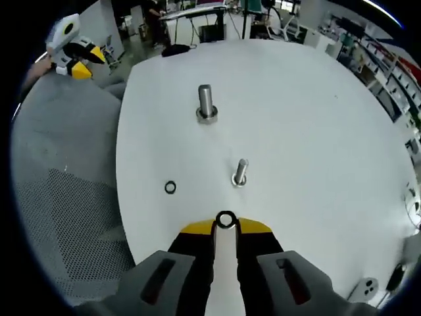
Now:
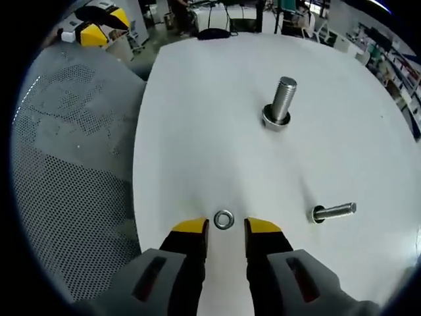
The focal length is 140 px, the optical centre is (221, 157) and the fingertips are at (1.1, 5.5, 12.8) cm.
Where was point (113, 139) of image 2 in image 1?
[98, 152]
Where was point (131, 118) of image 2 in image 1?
[111, 134]
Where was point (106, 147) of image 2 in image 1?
[94, 159]
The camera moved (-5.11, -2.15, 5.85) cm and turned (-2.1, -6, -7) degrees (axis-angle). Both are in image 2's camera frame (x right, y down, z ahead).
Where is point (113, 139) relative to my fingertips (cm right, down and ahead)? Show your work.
In image 1: (98, 152)
Lens distortion: too large to triangulate
Depth by eye ~ 18.1 cm
Right of the camera ~ -18.1 cm
Down from the camera ~ -3.0 cm
Offset = (right, down, depth) - fingertips = (-18.1, -3.0, 18.1) - (1.1, 5.5, 12.8) = (-19.2, -8.5, 5.3) cm
Between the fingers? no
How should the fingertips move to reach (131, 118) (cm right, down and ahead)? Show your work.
In image 1: (111, 134)
Lens distortion: too large to triangulate
Depth by eye ~ 20.8 cm
Right of the camera ~ -16.4 cm
Down from the camera ~ -7.2 cm
Offset = (right, down, depth) - fingertips = (-16.4, -7.2, 20.8) - (1.1, 5.5, 12.8) = (-17.5, -12.7, 8.0) cm
Between the fingers? no
